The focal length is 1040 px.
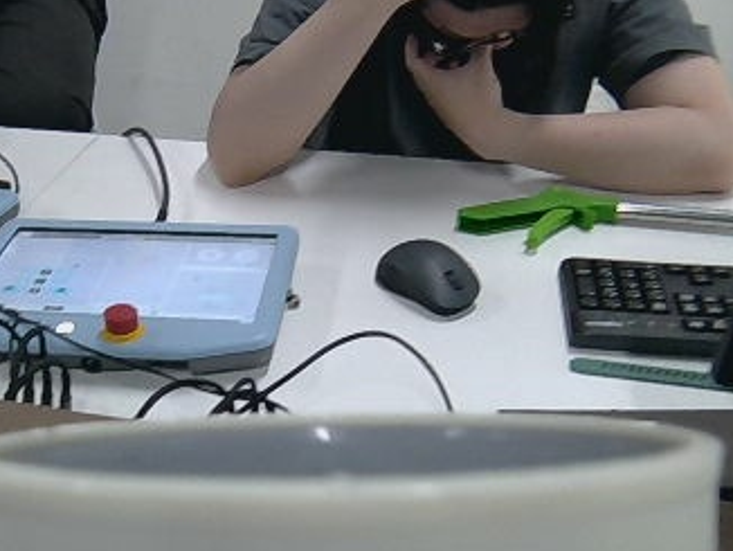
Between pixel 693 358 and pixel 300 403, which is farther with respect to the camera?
pixel 693 358

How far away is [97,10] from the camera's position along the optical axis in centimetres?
167.7

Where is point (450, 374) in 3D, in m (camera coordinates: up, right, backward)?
(-0.082, 0.069, -0.866)

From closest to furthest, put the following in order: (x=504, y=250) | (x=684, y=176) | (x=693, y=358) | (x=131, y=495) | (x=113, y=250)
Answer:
(x=131, y=495), (x=693, y=358), (x=113, y=250), (x=504, y=250), (x=684, y=176)

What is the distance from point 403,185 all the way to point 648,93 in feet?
0.918

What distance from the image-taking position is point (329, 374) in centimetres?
85.5

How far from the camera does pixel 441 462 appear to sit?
0.864ft

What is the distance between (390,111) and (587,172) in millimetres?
259

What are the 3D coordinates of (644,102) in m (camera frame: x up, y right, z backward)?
(0.187, 0.300, -1.208)

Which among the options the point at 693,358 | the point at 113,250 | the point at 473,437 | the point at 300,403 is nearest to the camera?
the point at 473,437

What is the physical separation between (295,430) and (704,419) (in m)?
0.512

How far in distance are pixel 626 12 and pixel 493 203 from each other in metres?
0.286

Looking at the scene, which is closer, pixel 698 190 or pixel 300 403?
pixel 300 403

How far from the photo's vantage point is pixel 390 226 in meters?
1.101

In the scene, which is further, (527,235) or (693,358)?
(527,235)

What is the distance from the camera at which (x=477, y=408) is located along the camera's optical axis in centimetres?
82.2

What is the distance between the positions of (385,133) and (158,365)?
21.95 inches

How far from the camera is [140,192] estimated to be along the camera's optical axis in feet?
3.798

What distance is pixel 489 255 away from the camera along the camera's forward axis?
1.051 m

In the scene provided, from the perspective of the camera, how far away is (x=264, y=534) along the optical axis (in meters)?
0.104

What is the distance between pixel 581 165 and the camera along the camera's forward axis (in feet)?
3.767

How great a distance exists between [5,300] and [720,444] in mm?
583

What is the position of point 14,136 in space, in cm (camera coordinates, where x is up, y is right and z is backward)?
(17.9, -44.7, -130.2)
